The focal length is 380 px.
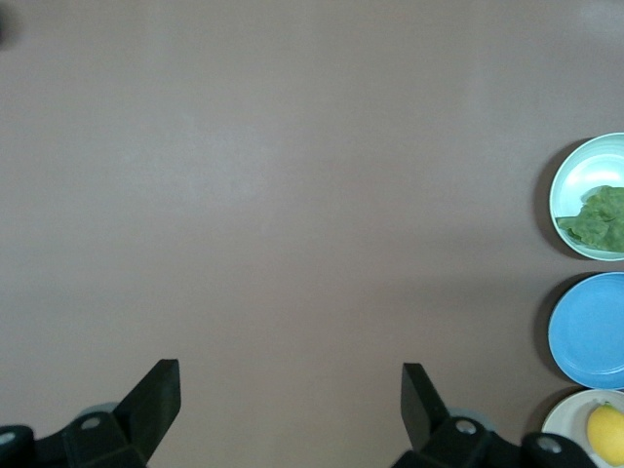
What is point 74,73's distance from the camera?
24.31 inches

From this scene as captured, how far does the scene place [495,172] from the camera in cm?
60.7

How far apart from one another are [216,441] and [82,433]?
662 millimetres

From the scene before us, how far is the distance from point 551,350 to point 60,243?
0.848m

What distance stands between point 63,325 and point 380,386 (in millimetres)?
569

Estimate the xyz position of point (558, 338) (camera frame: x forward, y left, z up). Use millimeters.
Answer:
(626, -406, -168)

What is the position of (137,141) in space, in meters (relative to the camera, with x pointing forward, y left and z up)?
(0.626, 0.295, 0.161)

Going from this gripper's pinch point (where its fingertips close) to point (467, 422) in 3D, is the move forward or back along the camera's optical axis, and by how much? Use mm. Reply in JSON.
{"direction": "back", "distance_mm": 57}

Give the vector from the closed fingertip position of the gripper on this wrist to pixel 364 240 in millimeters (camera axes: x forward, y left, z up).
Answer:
(463, -92, 59)

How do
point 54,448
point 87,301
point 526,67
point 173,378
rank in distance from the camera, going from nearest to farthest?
point 54,448
point 173,378
point 526,67
point 87,301

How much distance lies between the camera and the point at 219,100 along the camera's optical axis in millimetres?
613

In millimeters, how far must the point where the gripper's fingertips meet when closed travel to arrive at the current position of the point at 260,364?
524

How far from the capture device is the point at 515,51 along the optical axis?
1.924 feet

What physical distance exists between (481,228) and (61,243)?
711 mm

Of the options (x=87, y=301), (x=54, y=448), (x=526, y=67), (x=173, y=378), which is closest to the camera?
(x=54, y=448)

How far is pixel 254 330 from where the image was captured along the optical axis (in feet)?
2.137

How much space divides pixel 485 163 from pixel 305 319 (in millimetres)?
391

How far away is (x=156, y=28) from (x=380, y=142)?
1.334 feet

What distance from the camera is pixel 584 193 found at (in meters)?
0.600

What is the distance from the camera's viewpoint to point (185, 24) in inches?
23.72

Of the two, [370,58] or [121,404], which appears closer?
[121,404]

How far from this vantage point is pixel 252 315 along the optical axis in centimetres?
64.9

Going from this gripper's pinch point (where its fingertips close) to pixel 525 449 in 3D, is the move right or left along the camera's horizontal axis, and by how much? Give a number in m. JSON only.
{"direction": "right", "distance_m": 0.065}

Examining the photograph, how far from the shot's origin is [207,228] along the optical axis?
63.6cm

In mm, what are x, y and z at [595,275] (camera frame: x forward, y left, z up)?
(599, -448, -59)

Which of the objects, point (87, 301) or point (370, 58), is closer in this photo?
point (370, 58)

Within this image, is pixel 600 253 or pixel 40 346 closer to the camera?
pixel 600 253
